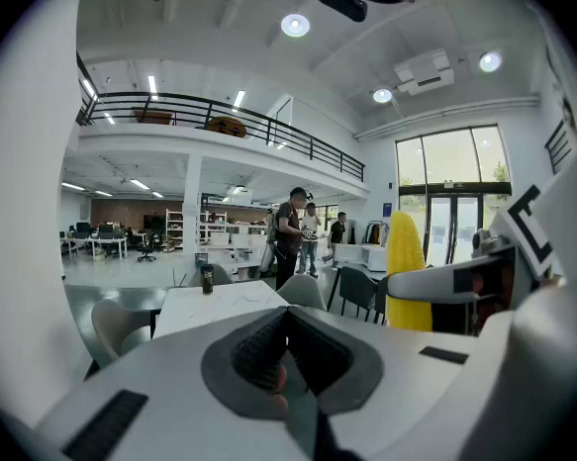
> The spot at column 339, row 297 further away than the spot at column 404, row 198?
a. Yes
b. No
b
> Which lies at a shorter distance from the camera: the spot at column 337, row 157 or the spot at column 299, row 144?
a. the spot at column 299, row 144
b. the spot at column 337, row 157
a
> Please tell me whether the spot at column 319, row 109 or the spot at column 354, row 255 is farther from the camera.
a. the spot at column 354, row 255
b. the spot at column 319, row 109
b
> Distance from camera to the spot at column 404, row 183: does it exceed 7.5 m?
a. Yes
b. No
b
